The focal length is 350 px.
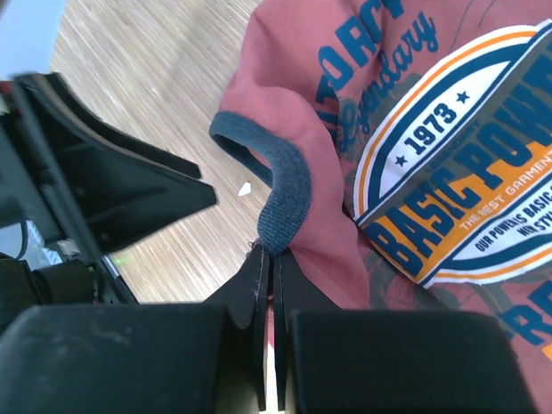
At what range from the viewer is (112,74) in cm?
38.5

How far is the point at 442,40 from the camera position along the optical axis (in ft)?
0.643

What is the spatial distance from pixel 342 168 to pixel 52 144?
16.7 centimetres

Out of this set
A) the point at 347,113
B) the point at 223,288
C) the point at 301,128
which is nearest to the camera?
the point at 223,288

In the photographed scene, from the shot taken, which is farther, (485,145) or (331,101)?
(331,101)

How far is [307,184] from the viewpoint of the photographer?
0.151m

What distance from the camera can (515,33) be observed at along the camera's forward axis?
17.6 cm

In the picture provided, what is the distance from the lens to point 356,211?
9.19 inches

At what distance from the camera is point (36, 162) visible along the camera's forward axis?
0.177m

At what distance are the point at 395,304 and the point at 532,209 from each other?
0.329 ft

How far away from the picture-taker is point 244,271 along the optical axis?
0.347 feet

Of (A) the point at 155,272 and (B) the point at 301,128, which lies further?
(A) the point at 155,272

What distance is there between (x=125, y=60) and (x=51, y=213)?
0.247 metres

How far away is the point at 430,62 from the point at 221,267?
0.792 feet

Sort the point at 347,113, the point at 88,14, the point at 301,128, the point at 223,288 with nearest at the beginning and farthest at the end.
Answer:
the point at 223,288 → the point at 301,128 → the point at 347,113 → the point at 88,14

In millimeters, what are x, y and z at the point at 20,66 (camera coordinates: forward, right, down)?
(507, -373, -205)

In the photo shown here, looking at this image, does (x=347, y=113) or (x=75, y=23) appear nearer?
(x=347, y=113)

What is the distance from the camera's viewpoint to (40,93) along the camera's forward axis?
159 mm

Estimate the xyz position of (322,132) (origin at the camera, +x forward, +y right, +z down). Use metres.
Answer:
(0.193, 0.026, -0.041)

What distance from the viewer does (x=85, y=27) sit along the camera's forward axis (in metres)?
0.401

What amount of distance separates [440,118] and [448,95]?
1.3 centimetres

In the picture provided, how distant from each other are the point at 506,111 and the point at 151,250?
349mm

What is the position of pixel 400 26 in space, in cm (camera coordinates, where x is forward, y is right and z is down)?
(20.6, 7.4, -10.8)
